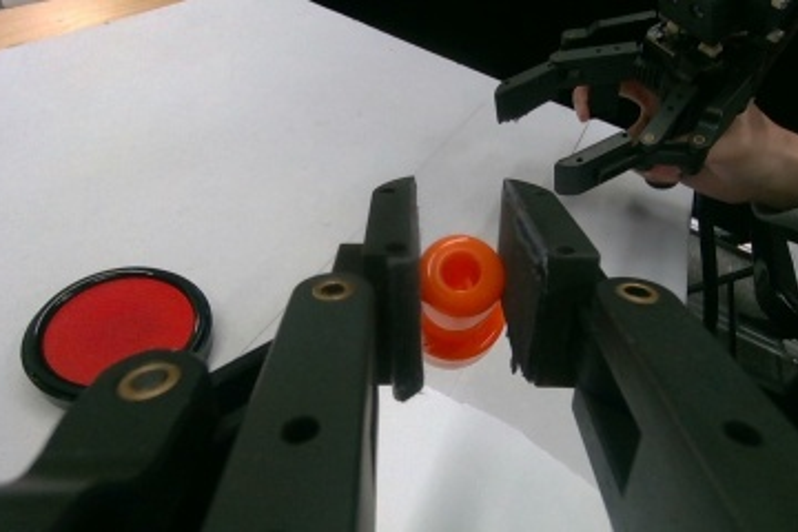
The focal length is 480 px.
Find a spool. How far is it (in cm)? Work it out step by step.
Pixel: (459, 264)
Endpoints: (462, 236), (462, 364)
Apparent span = 364 − 236 = 128 px
True span ≈ 3.1 cm
Distance = focal length × true span / apparent span = 480 × 3.1 / 128 = 11.6 cm
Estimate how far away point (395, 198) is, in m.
0.104
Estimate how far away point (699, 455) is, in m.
0.048
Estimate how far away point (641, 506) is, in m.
0.061
